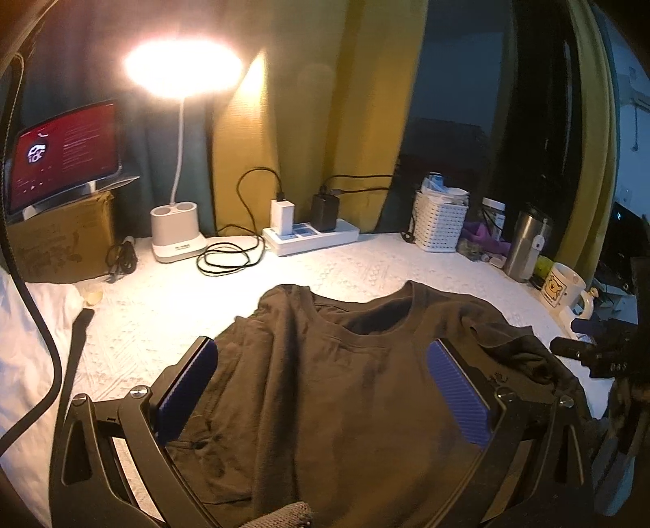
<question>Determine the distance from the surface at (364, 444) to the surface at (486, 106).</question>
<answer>Approx. 119.0 centimetres</answer>
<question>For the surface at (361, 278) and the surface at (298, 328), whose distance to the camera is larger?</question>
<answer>The surface at (361, 278)</answer>
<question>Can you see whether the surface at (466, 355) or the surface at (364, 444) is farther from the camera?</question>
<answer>The surface at (466, 355)</answer>
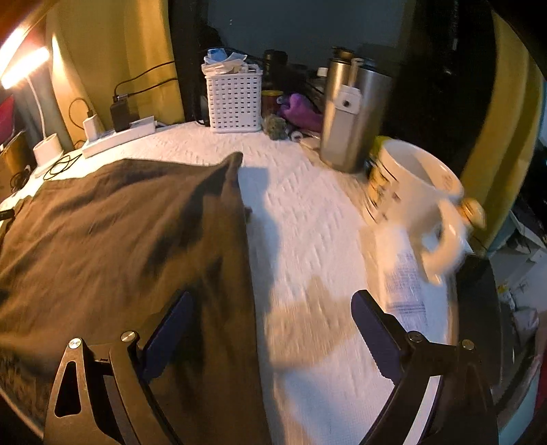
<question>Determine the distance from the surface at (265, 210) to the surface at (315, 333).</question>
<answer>Approx. 13.0 centimetres</answer>
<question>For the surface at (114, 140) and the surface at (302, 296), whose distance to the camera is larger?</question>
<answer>The surface at (114, 140)</answer>
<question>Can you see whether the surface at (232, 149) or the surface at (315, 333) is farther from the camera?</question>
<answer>The surface at (232, 149)</answer>
